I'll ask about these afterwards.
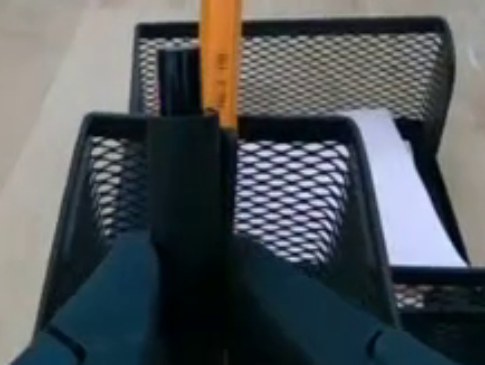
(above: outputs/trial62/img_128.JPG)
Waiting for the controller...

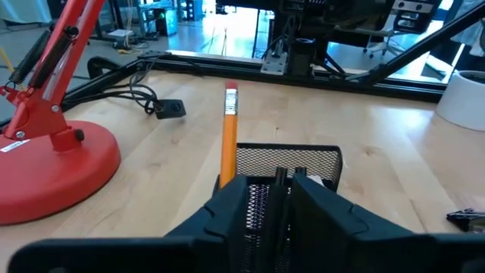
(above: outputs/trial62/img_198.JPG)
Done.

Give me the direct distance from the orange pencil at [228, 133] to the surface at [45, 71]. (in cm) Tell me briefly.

I get 19.4 cm.

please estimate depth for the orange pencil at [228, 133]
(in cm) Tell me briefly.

The camera is 15.0 cm from the orange pencil at [228, 133].

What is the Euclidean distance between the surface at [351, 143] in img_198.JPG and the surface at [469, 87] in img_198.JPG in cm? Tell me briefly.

Roughly 23.2 cm.

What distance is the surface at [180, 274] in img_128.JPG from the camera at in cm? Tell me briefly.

It's roughly 9.7 cm from the lens.

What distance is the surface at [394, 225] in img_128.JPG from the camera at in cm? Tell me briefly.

Approximately 22.7 cm.

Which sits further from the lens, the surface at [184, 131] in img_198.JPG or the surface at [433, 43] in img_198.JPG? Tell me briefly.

The surface at [433, 43] in img_198.JPG, it's more distant.

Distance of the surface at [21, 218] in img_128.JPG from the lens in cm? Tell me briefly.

Close to 24.8 cm.

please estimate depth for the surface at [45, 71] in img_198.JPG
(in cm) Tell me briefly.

The surface at [45, 71] in img_198.JPG sits about 22.0 cm away.

